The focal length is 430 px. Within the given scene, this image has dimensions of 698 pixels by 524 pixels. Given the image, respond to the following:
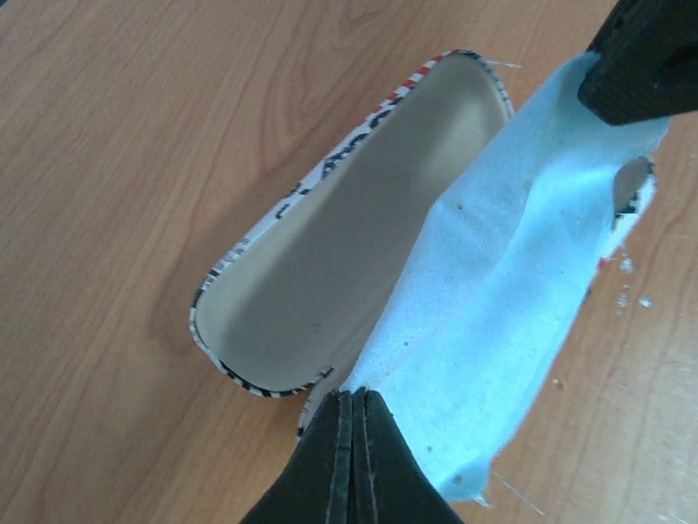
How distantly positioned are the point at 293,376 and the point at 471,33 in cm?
19.7

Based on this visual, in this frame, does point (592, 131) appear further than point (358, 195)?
No

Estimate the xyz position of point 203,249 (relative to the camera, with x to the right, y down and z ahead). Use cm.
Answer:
(-6.5, -0.6, 19.6)

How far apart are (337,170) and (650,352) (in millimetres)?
146

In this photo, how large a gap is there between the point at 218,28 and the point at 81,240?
5.36 inches

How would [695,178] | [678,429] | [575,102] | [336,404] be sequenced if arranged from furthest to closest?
1. [695,178]
2. [678,429]
3. [575,102]
4. [336,404]

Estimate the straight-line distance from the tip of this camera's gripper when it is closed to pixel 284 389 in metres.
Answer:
0.072

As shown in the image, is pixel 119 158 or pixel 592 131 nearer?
pixel 592 131

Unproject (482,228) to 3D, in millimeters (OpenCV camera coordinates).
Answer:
(34, -9, 106)

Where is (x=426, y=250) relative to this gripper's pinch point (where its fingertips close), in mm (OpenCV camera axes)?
(18, -38, 7)

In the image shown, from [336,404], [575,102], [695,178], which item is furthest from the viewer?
[695,178]

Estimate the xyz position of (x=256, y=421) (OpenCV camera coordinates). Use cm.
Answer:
(-3.6, 6.4, 17.2)

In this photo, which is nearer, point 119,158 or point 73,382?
point 73,382

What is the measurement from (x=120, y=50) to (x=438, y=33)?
0.175 m

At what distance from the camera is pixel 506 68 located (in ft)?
0.715

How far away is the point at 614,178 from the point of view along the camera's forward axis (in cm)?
13.8

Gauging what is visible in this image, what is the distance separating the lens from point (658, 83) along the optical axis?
0.093 meters

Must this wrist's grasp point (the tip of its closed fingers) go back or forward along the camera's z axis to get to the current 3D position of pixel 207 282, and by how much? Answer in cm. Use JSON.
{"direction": "forward", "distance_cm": 4.7}

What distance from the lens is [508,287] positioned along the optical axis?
11.9 centimetres

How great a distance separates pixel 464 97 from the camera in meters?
0.184

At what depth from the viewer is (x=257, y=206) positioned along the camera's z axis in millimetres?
201

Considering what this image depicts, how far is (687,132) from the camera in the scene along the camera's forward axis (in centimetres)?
20.1

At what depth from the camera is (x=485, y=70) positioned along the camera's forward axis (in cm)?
17.6

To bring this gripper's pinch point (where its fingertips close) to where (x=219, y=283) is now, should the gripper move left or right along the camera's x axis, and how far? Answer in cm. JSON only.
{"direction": "left", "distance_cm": 4.4}

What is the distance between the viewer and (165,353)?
0.183 metres

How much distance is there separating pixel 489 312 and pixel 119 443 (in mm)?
155

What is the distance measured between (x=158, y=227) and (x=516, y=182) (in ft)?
0.529
